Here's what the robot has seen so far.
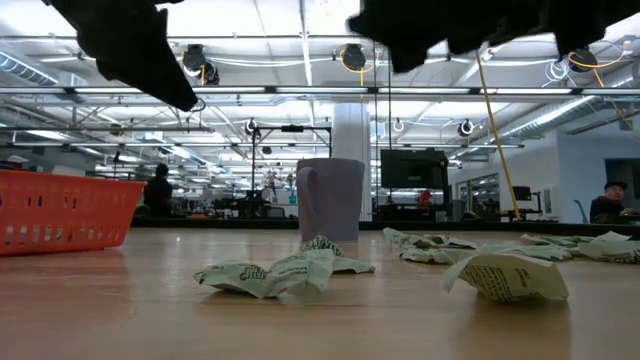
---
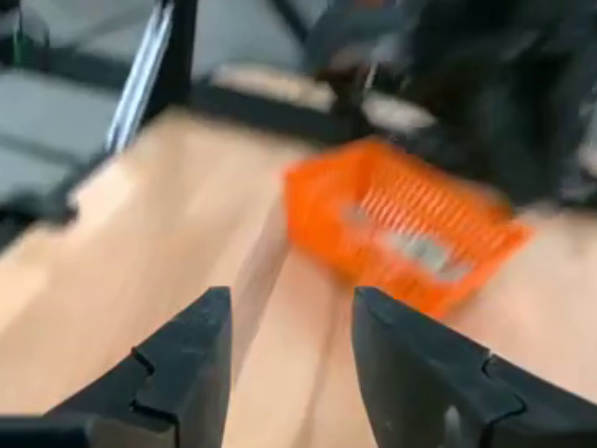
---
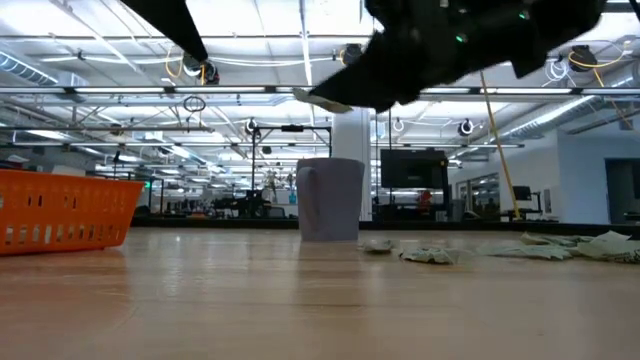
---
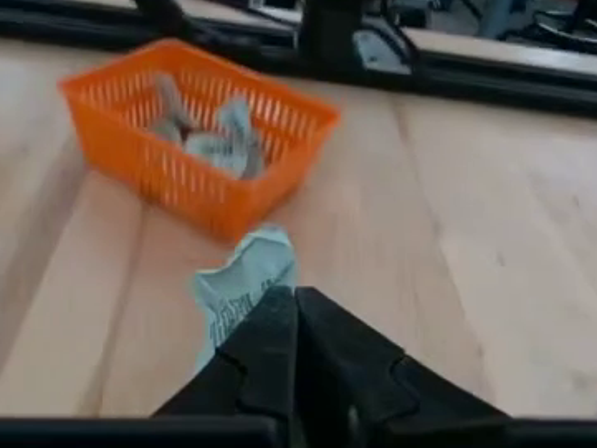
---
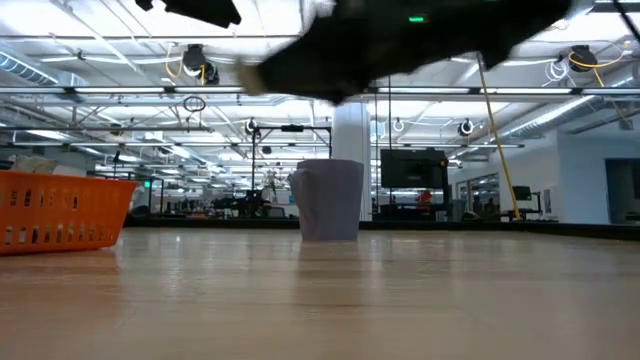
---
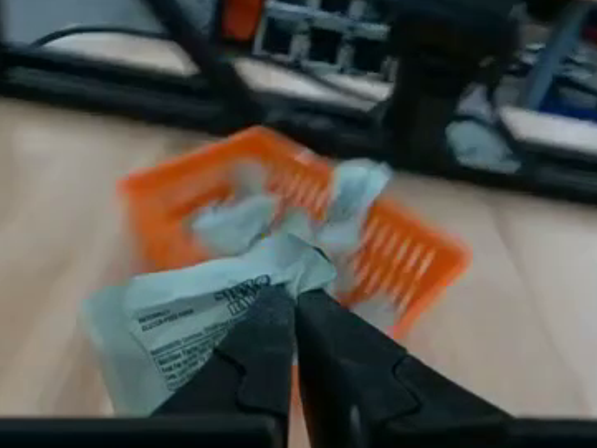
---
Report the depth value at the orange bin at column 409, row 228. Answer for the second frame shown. 443 mm.
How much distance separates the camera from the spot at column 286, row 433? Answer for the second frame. 283 mm.
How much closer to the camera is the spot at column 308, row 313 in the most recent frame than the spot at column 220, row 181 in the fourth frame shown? 193 mm.
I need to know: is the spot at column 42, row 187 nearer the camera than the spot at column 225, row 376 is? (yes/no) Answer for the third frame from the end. No.
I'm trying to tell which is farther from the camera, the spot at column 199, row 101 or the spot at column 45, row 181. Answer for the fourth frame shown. The spot at column 199, row 101.
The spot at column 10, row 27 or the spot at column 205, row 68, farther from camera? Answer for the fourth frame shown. The spot at column 10, row 27.
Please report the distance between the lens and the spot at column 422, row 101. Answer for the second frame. 270 mm.
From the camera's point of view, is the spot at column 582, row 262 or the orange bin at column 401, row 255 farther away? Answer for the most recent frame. The spot at column 582, row 262.
